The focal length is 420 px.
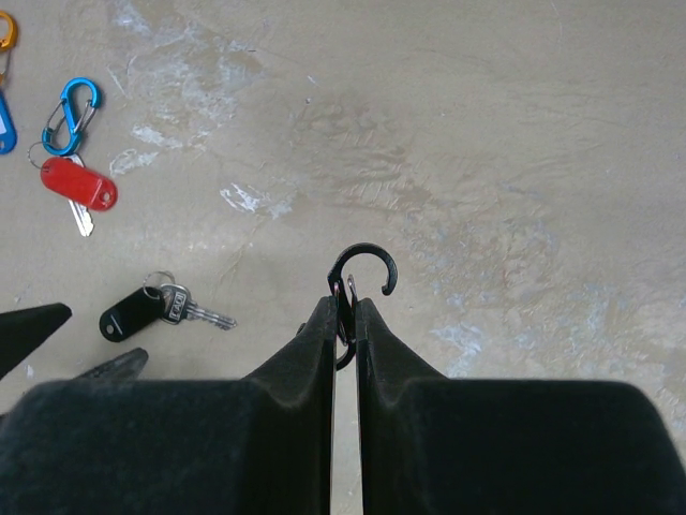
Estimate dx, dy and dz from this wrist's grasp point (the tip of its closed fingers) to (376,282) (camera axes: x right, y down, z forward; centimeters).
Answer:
(1.7, -0.4, 10.8)

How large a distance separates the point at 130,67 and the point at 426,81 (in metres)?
0.184

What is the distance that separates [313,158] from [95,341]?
184 mm

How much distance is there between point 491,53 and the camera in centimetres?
24.7

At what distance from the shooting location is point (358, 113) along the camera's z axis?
0.832 ft

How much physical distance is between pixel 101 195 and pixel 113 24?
4.22 inches

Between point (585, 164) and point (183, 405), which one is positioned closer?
point (183, 405)

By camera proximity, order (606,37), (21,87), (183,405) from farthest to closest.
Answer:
(21,87)
(606,37)
(183,405)

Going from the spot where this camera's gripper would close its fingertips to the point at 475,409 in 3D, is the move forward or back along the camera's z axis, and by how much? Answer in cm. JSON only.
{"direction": "back", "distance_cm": 11.7}

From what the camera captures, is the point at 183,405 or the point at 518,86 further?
the point at 518,86

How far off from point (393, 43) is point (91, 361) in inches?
10.88

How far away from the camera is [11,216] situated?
27.0cm

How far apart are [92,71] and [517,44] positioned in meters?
0.262

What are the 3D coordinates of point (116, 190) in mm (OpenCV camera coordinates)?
(-148, -46, 264)

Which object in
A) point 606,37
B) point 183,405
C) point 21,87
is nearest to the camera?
point 183,405

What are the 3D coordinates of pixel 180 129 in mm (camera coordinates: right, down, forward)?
(-106, -83, 261)

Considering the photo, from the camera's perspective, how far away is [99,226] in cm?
26.7

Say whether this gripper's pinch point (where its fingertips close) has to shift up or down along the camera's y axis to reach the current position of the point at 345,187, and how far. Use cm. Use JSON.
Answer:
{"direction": "up", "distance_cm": 6.2}

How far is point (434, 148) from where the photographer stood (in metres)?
0.252

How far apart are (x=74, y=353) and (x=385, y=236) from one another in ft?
0.706

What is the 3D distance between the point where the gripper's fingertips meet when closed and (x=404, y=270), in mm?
112

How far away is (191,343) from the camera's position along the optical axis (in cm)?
26.7

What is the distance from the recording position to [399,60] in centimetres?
25.1

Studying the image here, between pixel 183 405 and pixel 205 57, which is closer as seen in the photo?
pixel 183 405

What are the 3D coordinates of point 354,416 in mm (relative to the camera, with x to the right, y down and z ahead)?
(3, 96, 262)

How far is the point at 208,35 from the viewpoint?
257mm

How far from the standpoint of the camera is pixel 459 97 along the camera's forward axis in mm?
249
